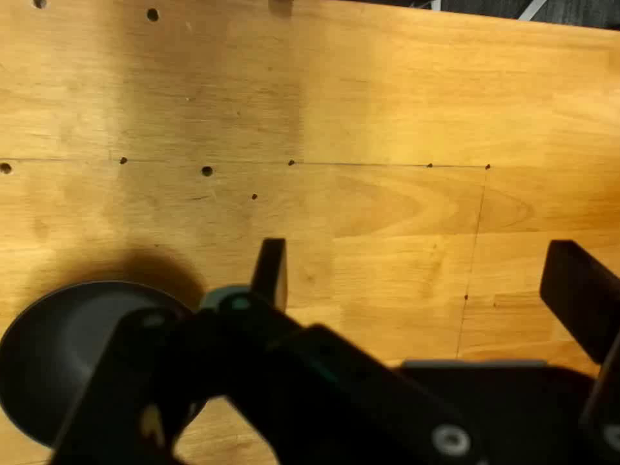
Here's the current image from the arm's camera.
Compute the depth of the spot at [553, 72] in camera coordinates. 18.6 inches
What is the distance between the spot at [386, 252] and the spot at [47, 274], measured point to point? 12.5 inches
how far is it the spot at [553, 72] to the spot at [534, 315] 10.8 inches
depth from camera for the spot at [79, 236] 16.8 inches
